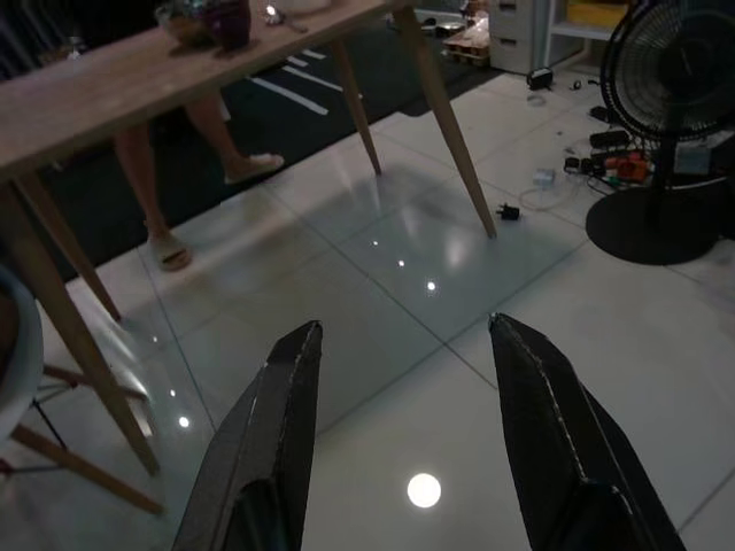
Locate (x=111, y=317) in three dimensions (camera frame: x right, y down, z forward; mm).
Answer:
(-803, 121, 1443)

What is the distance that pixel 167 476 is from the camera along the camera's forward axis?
3.389 feet

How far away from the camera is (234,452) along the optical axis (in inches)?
2.76

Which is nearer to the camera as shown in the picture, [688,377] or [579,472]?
[579,472]

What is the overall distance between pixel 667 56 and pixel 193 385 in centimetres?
130.6

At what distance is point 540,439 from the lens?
7.9cm

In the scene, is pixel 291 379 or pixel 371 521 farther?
pixel 371 521

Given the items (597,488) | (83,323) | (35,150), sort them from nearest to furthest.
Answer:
(597,488)
(35,150)
(83,323)

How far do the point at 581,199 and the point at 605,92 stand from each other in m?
0.427

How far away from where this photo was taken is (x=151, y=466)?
103.2 cm

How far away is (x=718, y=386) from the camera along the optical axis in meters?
0.922

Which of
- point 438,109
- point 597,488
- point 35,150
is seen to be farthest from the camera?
point 438,109

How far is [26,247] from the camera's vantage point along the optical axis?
0.782 m

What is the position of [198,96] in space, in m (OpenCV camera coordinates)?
(-0.282, -0.290, 0.753)

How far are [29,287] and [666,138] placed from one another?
51.31 inches

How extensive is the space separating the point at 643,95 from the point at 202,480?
1.188m

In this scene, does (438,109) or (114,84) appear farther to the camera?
(438,109)

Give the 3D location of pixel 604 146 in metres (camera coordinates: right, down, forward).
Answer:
(0.760, -0.435, 1.558)

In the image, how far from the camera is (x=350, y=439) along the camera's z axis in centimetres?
100.5

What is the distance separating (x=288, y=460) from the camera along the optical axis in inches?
2.94

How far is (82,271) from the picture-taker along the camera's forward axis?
1.315m

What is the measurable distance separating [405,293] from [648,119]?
688 mm

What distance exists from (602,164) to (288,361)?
159.8 cm
